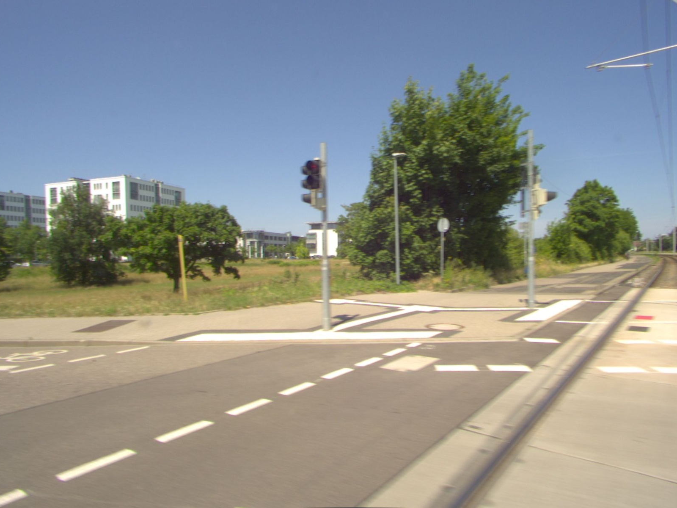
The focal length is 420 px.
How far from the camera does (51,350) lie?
7.35m

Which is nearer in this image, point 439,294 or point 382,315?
point 382,315

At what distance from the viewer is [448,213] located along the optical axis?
20426 millimetres

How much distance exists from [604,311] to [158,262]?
26362 mm

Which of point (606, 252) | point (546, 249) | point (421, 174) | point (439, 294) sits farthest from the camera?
point (606, 252)

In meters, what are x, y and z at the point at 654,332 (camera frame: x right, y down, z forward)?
(6.08, 1.44, 7.75)

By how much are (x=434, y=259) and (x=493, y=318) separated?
9691 millimetres

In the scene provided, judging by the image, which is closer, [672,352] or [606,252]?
[672,352]

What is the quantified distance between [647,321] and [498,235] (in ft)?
57.5

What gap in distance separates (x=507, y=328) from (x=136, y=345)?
7.04m

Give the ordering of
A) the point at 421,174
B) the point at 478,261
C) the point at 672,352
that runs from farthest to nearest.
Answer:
the point at 478,261
the point at 421,174
the point at 672,352

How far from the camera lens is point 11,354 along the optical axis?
7.08 m

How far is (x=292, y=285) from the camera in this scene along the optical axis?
13891 millimetres

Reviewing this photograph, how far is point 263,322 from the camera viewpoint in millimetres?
9103

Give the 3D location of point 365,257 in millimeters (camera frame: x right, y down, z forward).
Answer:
(1221, 156, 18622)

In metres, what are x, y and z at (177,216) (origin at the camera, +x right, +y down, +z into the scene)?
(-10.88, -2.43, 28.57)

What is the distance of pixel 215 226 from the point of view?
28960 millimetres

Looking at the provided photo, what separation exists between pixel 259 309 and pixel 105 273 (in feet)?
185

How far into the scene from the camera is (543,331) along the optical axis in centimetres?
790

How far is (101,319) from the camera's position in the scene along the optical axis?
9812mm

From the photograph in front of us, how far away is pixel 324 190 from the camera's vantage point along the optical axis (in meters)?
8.12

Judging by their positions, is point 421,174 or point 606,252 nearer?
point 421,174

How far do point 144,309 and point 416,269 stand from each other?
1117cm
